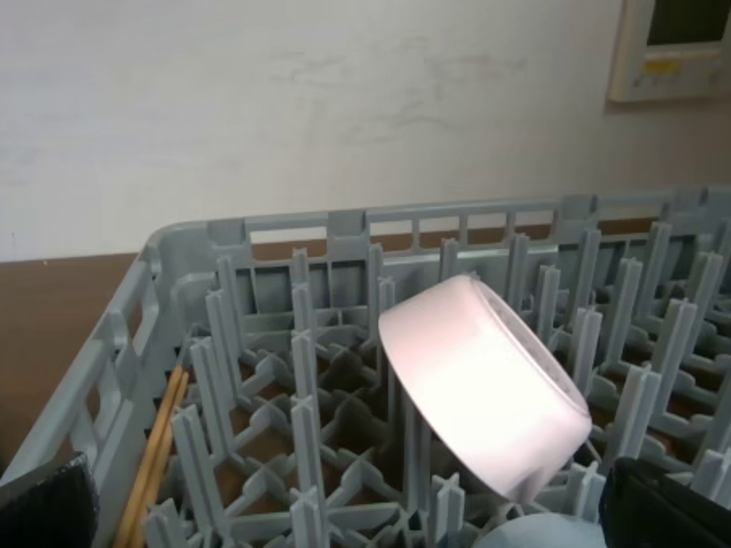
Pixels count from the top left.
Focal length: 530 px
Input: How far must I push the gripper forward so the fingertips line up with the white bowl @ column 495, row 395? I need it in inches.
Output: 4
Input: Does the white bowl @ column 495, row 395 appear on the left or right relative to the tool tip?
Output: right
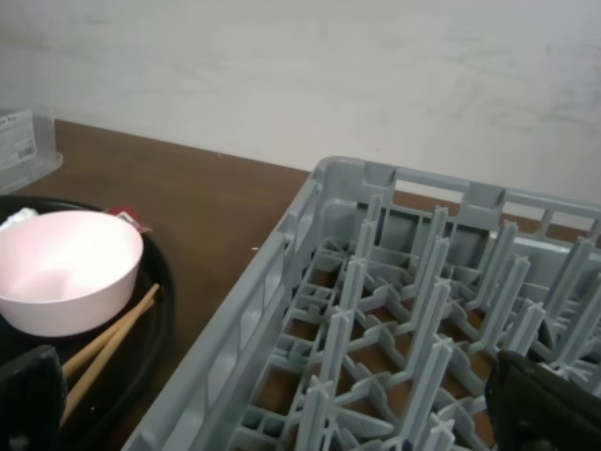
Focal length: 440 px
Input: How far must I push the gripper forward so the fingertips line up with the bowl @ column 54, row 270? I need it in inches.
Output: 10
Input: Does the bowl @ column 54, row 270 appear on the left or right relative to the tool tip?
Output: left
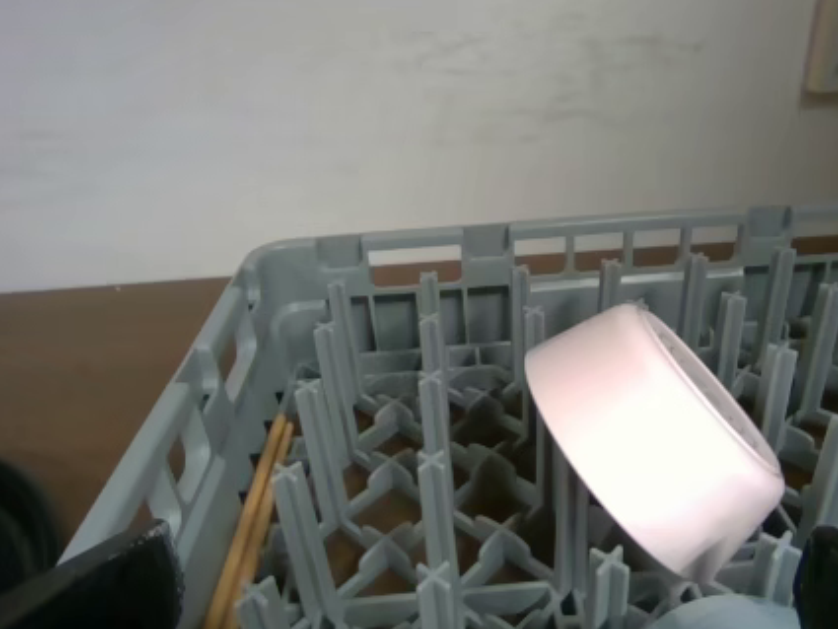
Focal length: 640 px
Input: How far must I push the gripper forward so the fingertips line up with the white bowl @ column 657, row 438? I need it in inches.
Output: 4
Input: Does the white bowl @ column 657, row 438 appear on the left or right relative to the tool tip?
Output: right
